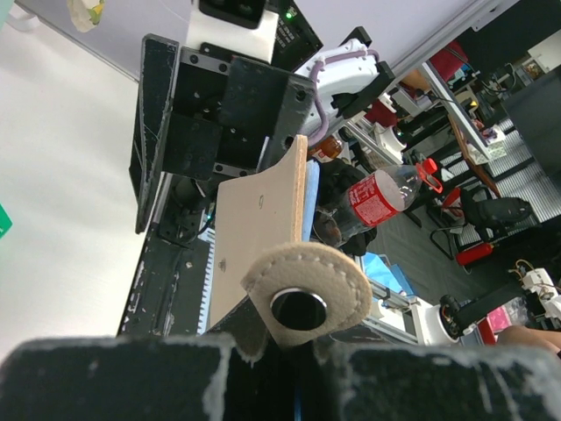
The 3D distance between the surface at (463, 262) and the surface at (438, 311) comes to 3.512 metres.
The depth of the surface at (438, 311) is 1.019 metres.
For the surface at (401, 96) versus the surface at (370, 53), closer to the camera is the surface at (370, 53).
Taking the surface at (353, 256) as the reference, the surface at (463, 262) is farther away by 3.119 metres.
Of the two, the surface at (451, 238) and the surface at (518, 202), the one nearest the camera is the surface at (518, 202).
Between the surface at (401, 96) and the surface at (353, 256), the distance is 0.453 metres.
